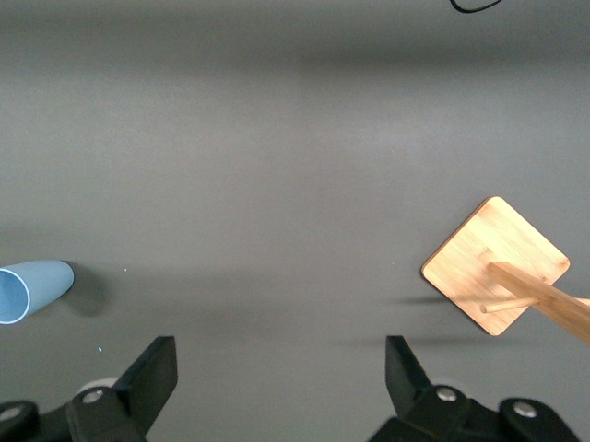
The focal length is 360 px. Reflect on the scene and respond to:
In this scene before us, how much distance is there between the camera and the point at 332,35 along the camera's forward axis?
51.7 cm

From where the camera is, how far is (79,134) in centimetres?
56.2

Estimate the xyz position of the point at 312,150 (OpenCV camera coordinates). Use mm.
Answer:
(23, -109, 540)

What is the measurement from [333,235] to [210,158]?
0.224 meters

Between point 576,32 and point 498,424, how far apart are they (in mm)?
609

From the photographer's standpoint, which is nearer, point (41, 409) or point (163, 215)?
point (163, 215)

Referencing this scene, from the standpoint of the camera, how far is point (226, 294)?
58.0 cm

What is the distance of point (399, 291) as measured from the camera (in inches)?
22.04

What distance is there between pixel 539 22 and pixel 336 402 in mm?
651

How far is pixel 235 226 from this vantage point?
564 mm

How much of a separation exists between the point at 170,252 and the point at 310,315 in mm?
248

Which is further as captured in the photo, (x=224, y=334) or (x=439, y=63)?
(x=224, y=334)

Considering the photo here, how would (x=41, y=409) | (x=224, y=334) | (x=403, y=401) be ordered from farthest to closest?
(x=41, y=409)
(x=224, y=334)
(x=403, y=401)

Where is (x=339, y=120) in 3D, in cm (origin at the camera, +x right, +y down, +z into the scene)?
(6.3, -15.3, 53.1)

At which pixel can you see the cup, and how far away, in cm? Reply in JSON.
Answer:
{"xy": [32, 291], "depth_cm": 50.0}

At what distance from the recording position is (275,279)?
57.1 centimetres

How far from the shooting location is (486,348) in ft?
1.846

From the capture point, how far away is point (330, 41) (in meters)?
0.518
